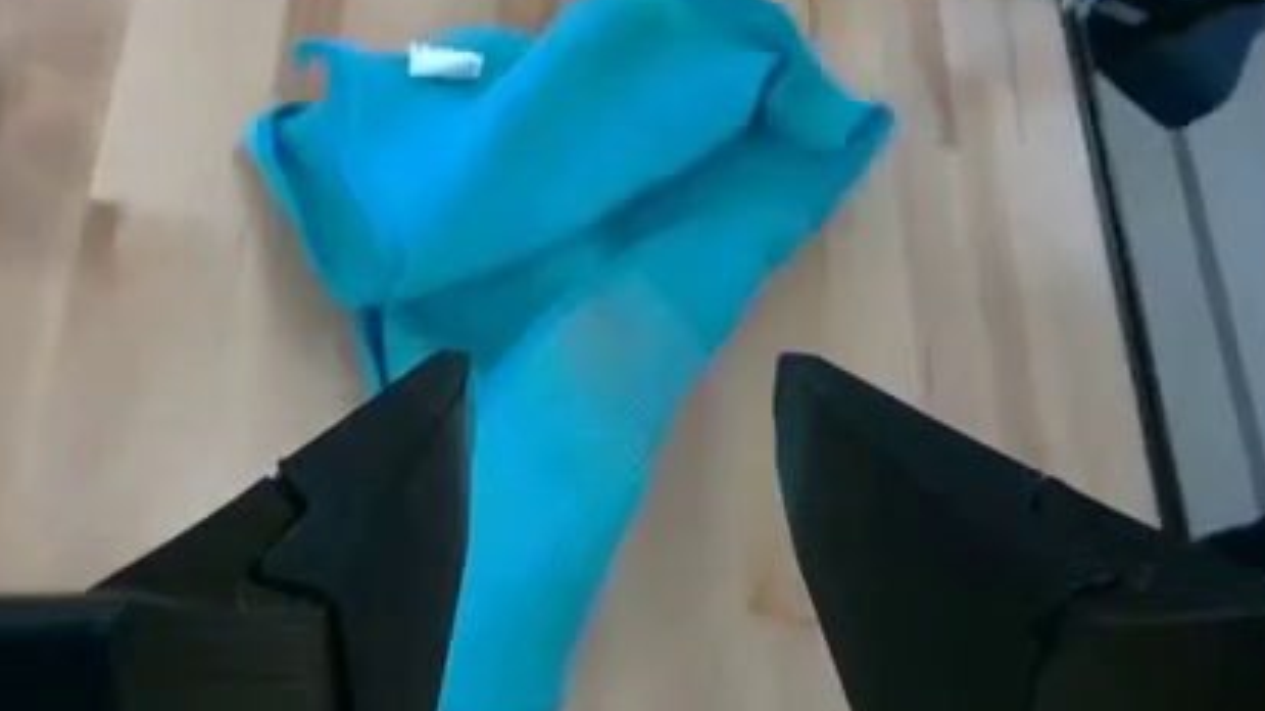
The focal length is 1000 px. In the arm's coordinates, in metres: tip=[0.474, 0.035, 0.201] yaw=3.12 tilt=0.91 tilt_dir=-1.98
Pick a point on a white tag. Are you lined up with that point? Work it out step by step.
White tag: at (445, 59)
Spot straight below the gripper: (268, 585)
Offset right in the picture ≈ 0.029 m
Offset up in the picture ≈ 0.154 m
Picture right, in the arm's axes = (cos(yaw), sin(yaw)) = (cos(3.12), sin(3.12)) = (-1.000, 0.022)
Picture up, in the arm's axes = (-sin(yaw), cos(yaw)) = (-0.022, -1.000)
Move = offset right · picture right + offset up · picture up = 0.029 · (-1.000, 0.022) + 0.154 · (-0.022, -1.000) = (-0.032, -0.153) m
Goal = tip + move = (0.474, 0.035) + (-0.032, -0.153) = (0.442, -0.118) m
Length of the move = √((-0.032)² + (-0.153)²) = 0.156 m
Lined up (within 0.02 m)? 0.156 ≥ 0.02, so no
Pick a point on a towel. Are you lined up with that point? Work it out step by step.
Towel: at (604, 396)
Spot straight below the gripper: (268, 585)
Offset right in the picture ≈ 0.075 m
Offset up in the picture ≈ 0.048 m
Picture right, in the arm's axes = (cos(yaw), sin(yaw)) = (cos(3.12), sin(3.12)) = (-1.000, 0.022)
Picture up, in the arm's axes = (-sin(yaw), cos(yaw)) = (-0.022, -1.000)
Move = offset right · picture right + offset up · picture up = 0.075 · (-1.000, 0.022) + 0.048 · (-0.022, -1.000) = (-0.076, -0.046) m
Goal = tip + move = (0.474, 0.035) + (-0.076, -0.046) = (0.398, -0.011) m
Length of the move = √((-0.076)² + (-0.046)²) = 0.089 m
Lined up (within 0.02 m)? 0.089 ≥ 0.02, so no
